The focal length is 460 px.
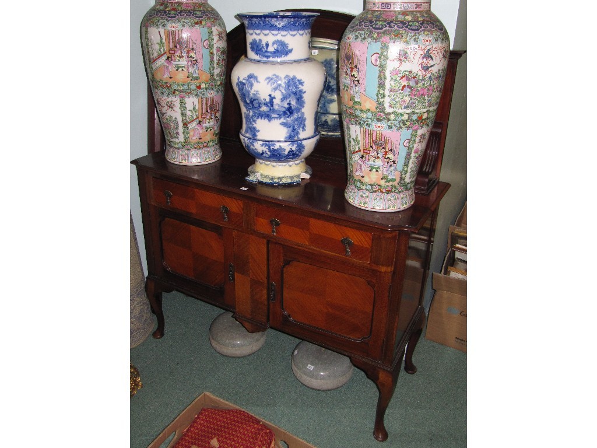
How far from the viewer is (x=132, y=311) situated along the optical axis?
2.21 m

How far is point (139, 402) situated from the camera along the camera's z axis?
1.96 m

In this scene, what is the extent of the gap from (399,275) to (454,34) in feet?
3.04

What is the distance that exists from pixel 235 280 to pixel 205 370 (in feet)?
1.75

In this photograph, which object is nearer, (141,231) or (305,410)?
(305,410)

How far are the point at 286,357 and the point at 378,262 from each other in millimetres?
938

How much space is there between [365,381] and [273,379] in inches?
16.6

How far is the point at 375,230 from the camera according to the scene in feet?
4.81

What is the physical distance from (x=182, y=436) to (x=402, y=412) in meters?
0.90

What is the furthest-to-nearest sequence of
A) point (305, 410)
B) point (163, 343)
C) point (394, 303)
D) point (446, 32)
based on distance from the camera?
point (163, 343) > point (305, 410) > point (394, 303) > point (446, 32)

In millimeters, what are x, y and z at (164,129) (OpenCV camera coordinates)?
(-547, -388, 1896)

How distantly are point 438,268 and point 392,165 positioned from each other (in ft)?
3.96

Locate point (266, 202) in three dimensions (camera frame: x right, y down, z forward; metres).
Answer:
(-0.11, -0.08, 1.63)

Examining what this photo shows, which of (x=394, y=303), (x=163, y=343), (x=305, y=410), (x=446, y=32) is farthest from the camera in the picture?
(x=163, y=343)

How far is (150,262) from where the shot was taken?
2139 millimetres

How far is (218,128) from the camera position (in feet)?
6.36

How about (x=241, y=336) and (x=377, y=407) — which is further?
(x=241, y=336)

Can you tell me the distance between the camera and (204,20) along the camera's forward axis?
5.55 ft

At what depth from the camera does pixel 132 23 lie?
6.68ft

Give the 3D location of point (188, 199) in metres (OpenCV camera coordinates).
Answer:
(-0.44, -0.10, 1.85)

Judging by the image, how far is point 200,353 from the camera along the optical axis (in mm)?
2227

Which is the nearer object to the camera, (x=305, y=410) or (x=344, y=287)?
(x=344, y=287)

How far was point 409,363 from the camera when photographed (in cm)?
212
